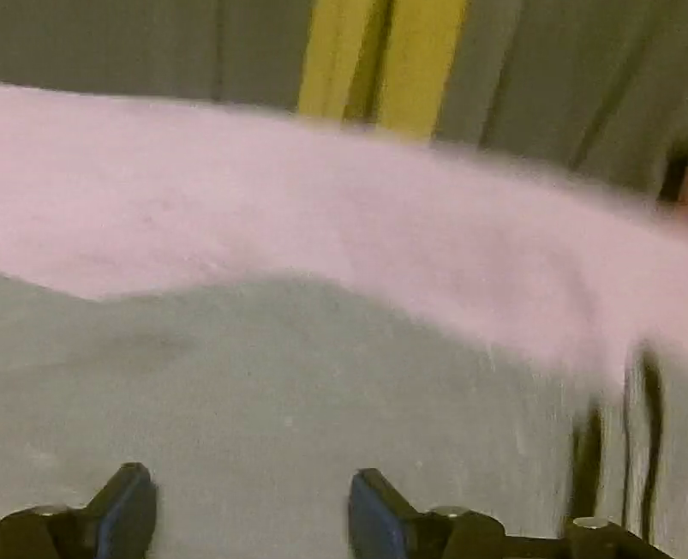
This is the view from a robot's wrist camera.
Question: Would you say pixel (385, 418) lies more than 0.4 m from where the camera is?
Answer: No

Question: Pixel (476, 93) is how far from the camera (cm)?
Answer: 100.9 cm

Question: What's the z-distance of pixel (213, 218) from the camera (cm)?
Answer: 27.7 cm

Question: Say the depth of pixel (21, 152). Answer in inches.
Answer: 11.6 in

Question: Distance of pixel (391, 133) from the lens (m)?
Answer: 1.081 m

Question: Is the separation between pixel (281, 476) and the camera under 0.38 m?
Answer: Yes

